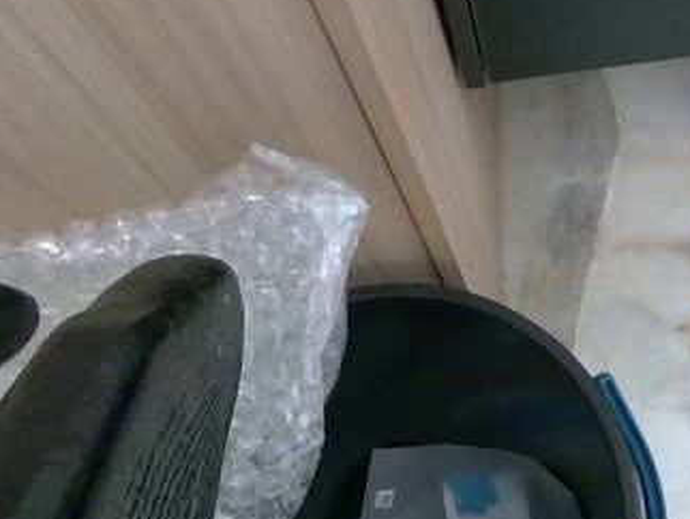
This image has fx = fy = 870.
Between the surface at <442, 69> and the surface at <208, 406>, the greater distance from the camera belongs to the surface at <442, 69>.
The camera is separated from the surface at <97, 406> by 2.6 inches.
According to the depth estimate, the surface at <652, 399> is 29.2 inches from the camera.
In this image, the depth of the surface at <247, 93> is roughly 17.8 inches.
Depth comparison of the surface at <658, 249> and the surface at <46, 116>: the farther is the surface at <658, 249>.
